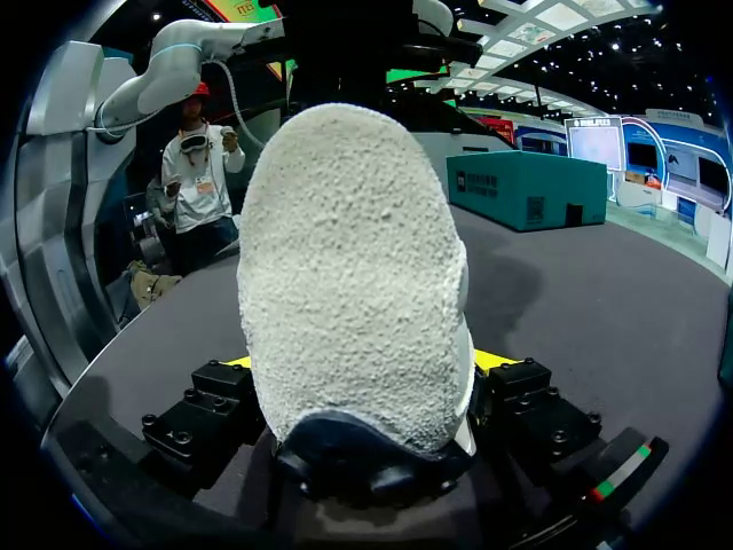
Q: Looking at this photo, what's the depth of point (496, 268)? Round it.
A: Around 10 in
Q: Check whether the distance from the camera to point (365, 194) is below 4.6 in.
A: Yes
Q: Please tell me the depth of point (518, 407) as seen from the camera. Round it.
A: Around 2 in
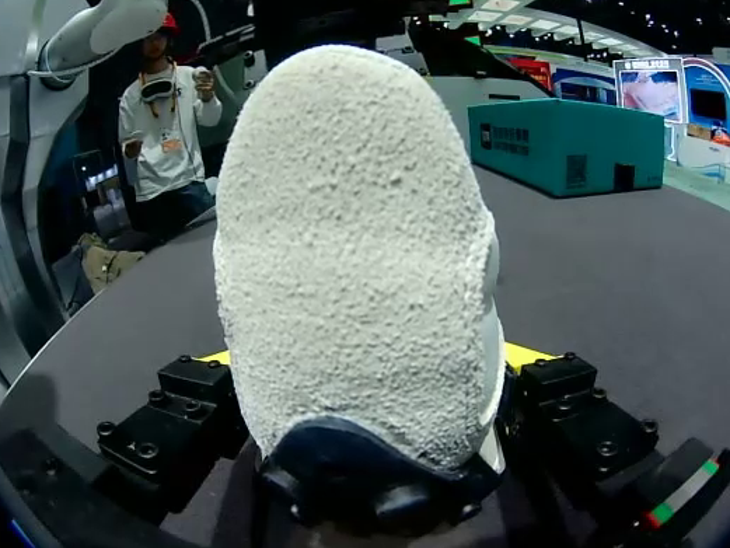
Q: Looking at this photo, what's the depth of point (142, 349)? Round it.
A: Around 7 in
Q: Check whether the distance from the camera to point (547, 309) is below 2.7 in.
A: No
Q: Please tell me the depth of point (516, 203) as seen from the camera. Round it.
A: Around 14 in
